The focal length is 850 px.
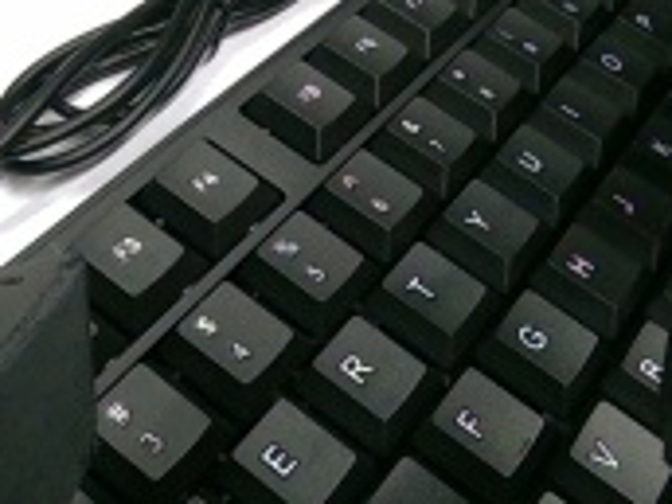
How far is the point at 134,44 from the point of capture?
185 millimetres

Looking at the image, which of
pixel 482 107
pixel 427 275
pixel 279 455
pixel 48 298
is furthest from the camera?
pixel 482 107

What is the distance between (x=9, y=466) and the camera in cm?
7.2

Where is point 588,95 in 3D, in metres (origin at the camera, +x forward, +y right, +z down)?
(0.175, 0.051, -0.032)

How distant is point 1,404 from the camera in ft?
0.229

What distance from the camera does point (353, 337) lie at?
0.133m

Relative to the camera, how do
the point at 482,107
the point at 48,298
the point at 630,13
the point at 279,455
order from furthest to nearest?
the point at 630,13 > the point at 482,107 > the point at 279,455 > the point at 48,298

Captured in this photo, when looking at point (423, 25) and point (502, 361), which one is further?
point (423, 25)

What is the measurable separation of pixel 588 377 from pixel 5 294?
9.6cm

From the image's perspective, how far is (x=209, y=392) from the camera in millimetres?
127

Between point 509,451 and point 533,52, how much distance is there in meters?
0.090

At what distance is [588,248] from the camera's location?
0.500ft

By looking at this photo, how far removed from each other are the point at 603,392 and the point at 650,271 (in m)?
0.030

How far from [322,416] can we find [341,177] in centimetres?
4.4

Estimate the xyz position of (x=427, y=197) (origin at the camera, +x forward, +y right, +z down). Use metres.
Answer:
(0.153, 0.016, -0.010)

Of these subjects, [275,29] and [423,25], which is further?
[275,29]

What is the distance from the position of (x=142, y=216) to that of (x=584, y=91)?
0.094 meters

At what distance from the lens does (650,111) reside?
181 mm

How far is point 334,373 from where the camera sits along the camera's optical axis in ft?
0.423

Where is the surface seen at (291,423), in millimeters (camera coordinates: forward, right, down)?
(123, -7, 25)

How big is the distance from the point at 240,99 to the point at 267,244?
3.6cm

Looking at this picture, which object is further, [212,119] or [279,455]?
[212,119]

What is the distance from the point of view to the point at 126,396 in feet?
0.396
